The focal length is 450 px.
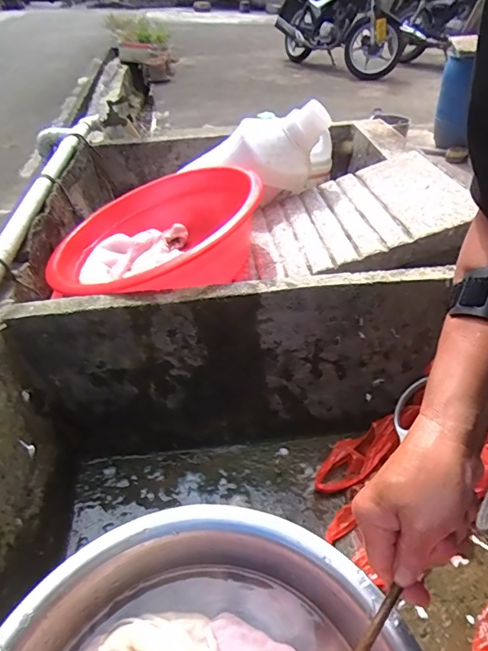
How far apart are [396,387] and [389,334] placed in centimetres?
7.8

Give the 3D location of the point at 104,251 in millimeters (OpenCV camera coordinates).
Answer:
(-203, -108, 660)

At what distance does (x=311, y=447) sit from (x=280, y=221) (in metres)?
0.330

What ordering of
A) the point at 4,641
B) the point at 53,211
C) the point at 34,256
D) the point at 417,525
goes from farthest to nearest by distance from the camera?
1. the point at 53,211
2. the point at 34,256
3. the point at 4,641
4. the point at 417,525

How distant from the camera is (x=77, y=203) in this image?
776 millimetres

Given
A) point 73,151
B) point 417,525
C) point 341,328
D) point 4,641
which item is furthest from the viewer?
point 73,151

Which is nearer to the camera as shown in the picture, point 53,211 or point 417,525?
point 417,525

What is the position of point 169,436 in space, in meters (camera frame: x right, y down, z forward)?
(-0.094, 0.141, 0.572)

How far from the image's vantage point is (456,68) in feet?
7.255

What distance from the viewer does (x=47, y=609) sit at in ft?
1.214

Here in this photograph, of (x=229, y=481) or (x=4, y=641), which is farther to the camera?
(x=229, y=481)

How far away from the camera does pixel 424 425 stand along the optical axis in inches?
11.83

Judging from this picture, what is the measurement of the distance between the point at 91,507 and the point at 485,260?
18.92 inches

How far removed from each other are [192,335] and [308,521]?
0.252 metres

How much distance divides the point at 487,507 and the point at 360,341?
0.327 m

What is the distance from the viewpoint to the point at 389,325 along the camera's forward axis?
53.1cm

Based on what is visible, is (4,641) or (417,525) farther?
(4,641)

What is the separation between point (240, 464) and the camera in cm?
56.8

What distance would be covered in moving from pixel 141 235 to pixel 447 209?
0.434 meters

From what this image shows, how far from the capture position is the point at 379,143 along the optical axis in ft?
2.817

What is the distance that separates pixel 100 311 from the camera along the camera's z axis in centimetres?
48.3

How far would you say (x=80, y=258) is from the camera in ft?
2.147

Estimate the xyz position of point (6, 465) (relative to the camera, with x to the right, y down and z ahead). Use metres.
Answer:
(-0.231, 0.136, 0.439)
